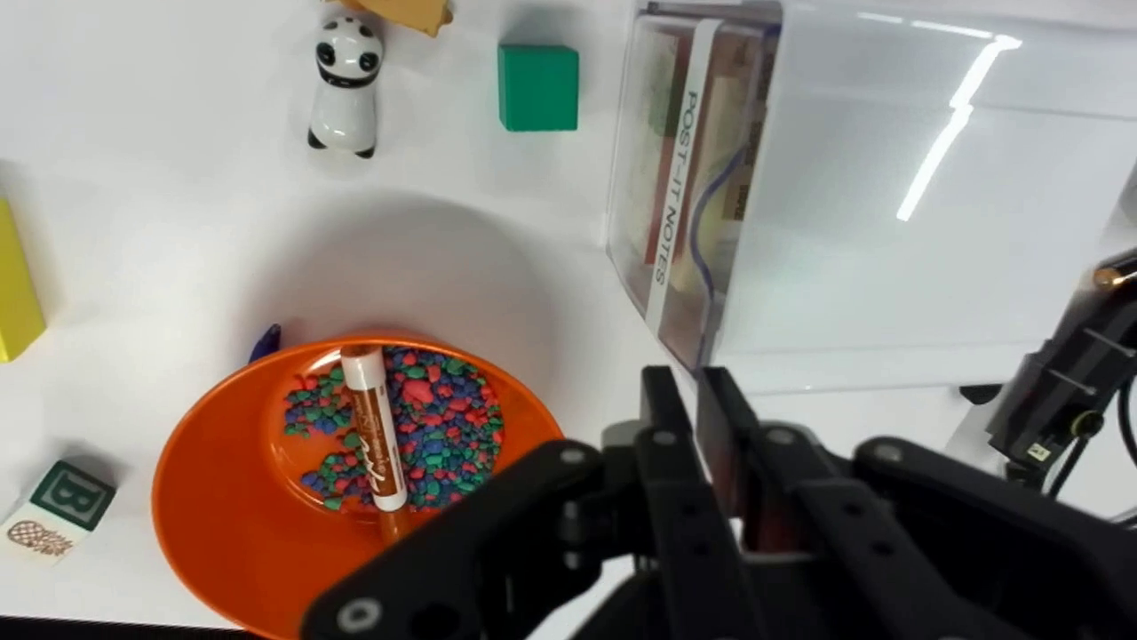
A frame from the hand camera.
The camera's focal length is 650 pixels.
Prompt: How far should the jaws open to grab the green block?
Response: approx. 0.033 m

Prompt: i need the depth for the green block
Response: approx. 0.261 m

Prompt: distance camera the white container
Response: approx. 0.193 m

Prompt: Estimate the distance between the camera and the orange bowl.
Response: approx. 0.307 m

